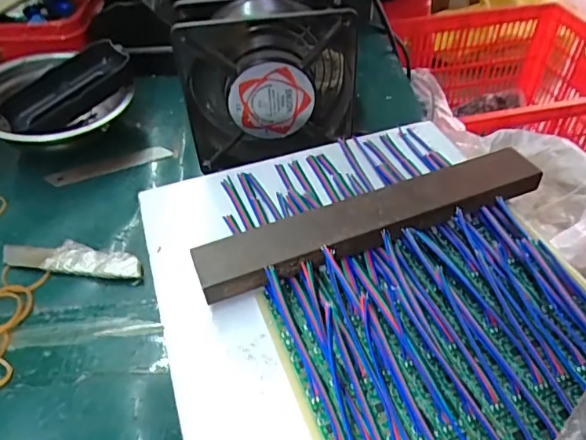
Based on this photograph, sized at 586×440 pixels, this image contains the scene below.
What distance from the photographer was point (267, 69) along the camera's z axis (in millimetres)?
327

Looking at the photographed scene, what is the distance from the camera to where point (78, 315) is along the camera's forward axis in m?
0.301

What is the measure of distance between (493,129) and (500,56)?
28.14 inches

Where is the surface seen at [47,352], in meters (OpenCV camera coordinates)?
(-0.141, 0.076, 0.283)

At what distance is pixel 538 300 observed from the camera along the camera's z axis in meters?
0.256

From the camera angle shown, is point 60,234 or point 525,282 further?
point 60,234

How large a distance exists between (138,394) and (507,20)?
1578 mm

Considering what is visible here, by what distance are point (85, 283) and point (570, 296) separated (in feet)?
0.935

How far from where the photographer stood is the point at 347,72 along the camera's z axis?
1.112 ft

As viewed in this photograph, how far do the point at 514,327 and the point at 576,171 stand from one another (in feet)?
2.527

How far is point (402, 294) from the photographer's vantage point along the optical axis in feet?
0.845

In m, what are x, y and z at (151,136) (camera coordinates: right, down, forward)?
(-0.126, -0.074, 0.434)

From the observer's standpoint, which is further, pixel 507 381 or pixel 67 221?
pixel 67 221

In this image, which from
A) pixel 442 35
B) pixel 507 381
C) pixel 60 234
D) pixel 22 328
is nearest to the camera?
pixel 507 381

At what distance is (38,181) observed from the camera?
1.266 feet

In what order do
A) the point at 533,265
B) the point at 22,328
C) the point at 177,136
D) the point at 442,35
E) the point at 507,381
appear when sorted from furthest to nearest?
the point at 442,35
the point at 177,136
the point at 22,328
the point at 533,265
the point at 507,381

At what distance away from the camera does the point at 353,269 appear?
26.8cm

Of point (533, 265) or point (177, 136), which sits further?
point (177, 136)

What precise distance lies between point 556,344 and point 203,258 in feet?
0.592

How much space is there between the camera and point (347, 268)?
269mm

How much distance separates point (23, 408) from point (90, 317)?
6.0 centimetres

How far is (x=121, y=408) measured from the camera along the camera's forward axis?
10.15 inches

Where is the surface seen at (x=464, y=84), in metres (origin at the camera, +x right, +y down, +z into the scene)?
(0.549, -0.432, 1.570)
